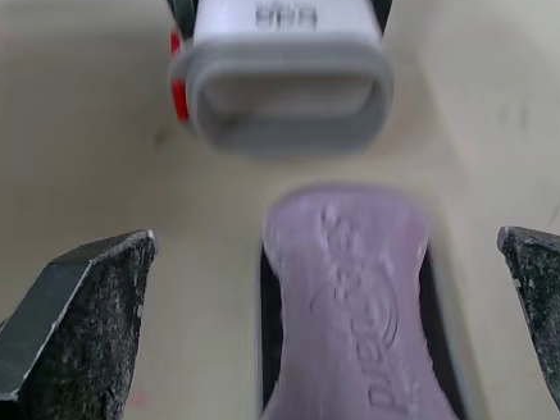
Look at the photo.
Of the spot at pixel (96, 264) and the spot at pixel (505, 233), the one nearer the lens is the spot at pixel (96, 264).
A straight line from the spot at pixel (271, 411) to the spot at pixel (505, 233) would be 67 mm long.
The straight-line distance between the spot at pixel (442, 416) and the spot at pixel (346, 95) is 96 mm.
